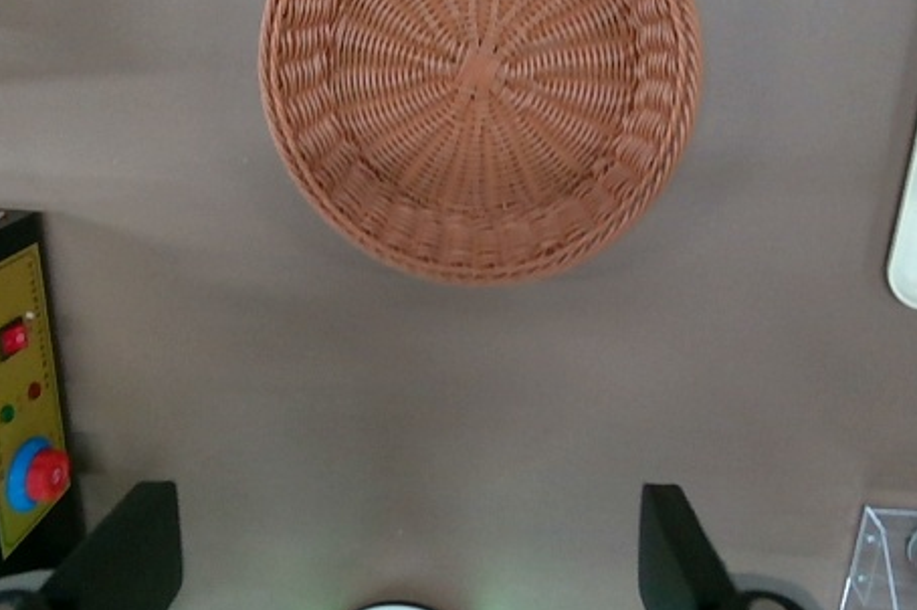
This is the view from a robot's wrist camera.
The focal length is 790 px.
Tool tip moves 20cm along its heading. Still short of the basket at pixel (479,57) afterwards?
yep
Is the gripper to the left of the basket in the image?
yep
